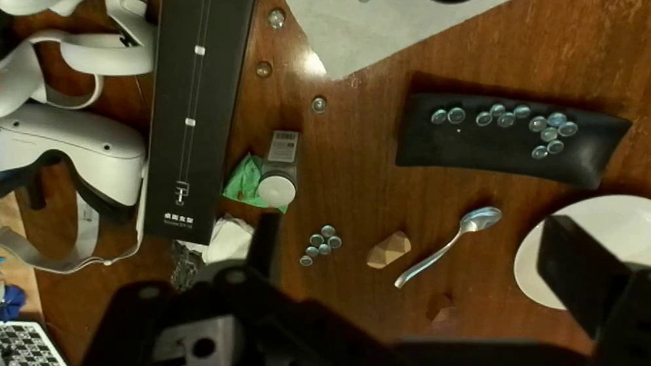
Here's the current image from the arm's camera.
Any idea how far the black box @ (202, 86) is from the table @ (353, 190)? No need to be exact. 26 cm.
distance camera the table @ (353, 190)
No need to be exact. 66 cm.
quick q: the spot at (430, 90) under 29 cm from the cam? No.
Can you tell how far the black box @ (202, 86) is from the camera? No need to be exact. 50 cm.
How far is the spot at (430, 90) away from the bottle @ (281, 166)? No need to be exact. 20 cm.
